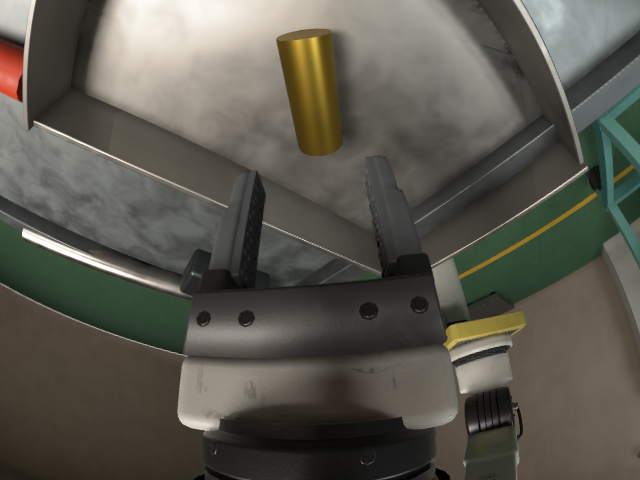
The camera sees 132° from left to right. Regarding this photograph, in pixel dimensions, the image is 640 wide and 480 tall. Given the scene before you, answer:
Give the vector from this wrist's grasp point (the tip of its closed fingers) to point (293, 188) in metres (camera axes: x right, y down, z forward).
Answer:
(-0.027, -0.028, 0.182)

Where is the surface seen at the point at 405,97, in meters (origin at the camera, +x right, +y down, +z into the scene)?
(0.077, -0.128, 0.219)

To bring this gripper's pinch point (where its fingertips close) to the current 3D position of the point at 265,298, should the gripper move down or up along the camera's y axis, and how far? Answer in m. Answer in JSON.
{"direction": "down", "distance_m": 0.045}

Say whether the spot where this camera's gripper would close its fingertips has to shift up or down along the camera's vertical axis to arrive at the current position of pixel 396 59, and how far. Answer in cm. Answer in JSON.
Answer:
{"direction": "up", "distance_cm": 11.9}

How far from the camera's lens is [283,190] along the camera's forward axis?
0.302 metres

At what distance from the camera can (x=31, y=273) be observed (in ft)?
7.826

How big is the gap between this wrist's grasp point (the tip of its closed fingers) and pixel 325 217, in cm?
20.0

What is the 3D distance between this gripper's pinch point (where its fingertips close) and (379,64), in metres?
0.144

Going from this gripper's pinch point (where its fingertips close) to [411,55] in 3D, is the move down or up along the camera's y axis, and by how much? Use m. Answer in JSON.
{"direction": "up", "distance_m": 0.122}

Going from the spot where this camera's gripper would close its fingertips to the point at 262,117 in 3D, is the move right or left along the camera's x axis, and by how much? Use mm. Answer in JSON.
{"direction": "left", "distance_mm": 50}

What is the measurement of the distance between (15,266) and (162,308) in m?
2.629

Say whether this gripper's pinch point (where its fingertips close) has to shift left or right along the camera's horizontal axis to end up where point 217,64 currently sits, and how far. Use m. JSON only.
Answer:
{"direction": "left", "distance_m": 0.082}

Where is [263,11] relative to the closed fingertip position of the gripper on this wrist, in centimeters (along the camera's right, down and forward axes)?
(-3.9, -14.2, 2.9)

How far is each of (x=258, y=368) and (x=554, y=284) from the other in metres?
4.189

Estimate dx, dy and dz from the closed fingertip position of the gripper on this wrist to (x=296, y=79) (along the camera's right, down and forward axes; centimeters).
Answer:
(-1.3, -8.3, 4.6)

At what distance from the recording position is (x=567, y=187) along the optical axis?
1426 mm

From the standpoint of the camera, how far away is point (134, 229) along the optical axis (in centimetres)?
37.0

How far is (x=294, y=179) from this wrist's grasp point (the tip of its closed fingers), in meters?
0.177

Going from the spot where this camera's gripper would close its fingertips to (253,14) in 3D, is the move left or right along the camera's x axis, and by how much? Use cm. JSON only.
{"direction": "left", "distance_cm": 4.7}

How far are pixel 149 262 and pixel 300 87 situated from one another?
433 millimetres
